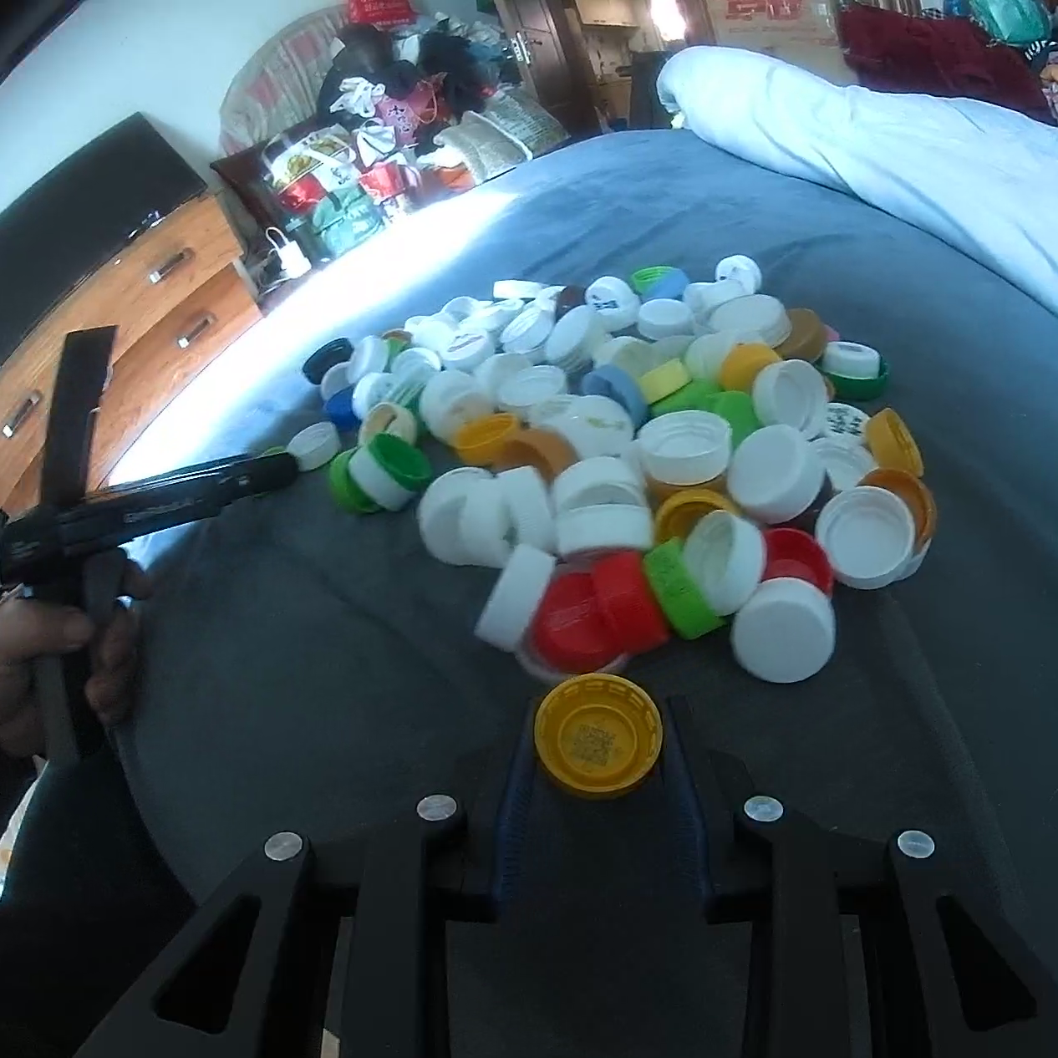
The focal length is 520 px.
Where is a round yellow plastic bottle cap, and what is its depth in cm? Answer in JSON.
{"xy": [600, 735], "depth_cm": 10.6}
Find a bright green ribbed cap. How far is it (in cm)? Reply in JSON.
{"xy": [679, 589], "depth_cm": 13.9}
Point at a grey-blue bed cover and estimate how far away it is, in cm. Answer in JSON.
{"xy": [1019, 467], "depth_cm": 16.8}
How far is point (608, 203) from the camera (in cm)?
47.5
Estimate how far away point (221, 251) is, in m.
0.731
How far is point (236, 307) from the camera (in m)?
0.883
